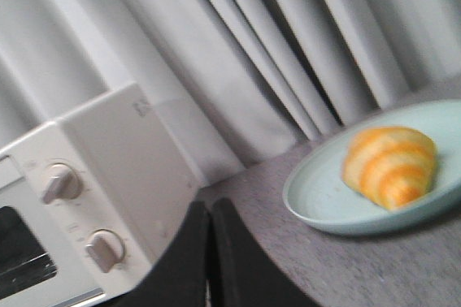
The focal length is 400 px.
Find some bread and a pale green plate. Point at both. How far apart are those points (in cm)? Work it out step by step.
Bread: pixel (390, 165), depth: about 33.9 cm
Pale green plate: pixel (317, 207), depth: about 40.7 cm
Difference across the image: about 6.7 cm
Depth difference = 40.7 - 33.9 = 6.8 cm
Distance = sqrt(difference across the image^2 + depth difference^2) = sqrt(6.7^2 + 6.8^2) = 9.5 cm
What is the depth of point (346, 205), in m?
0.385
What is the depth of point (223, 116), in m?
0.661
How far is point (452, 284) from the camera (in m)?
0.246
